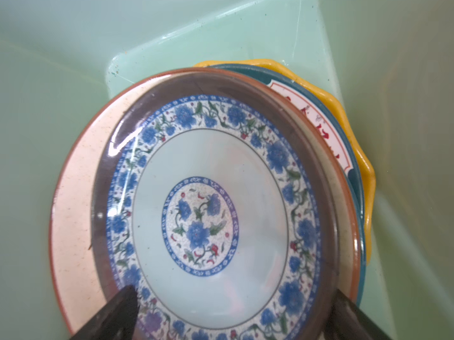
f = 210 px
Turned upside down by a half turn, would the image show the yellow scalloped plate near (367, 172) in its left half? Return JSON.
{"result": "yes"}
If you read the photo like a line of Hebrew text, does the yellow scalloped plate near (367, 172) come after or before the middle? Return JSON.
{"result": "before"}
